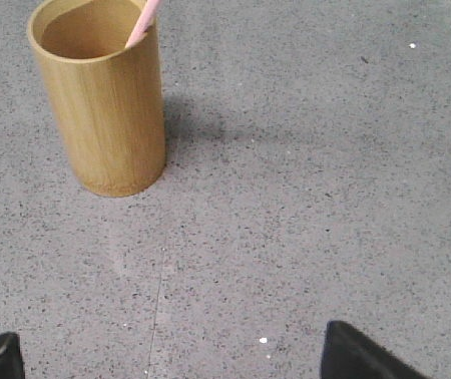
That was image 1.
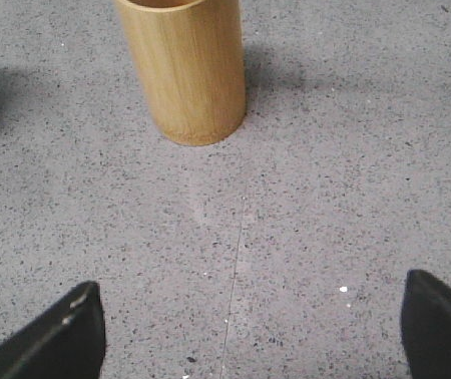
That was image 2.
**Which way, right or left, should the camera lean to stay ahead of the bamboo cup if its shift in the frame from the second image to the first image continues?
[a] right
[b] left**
[b] left

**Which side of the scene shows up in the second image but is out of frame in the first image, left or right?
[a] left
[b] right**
[a] left

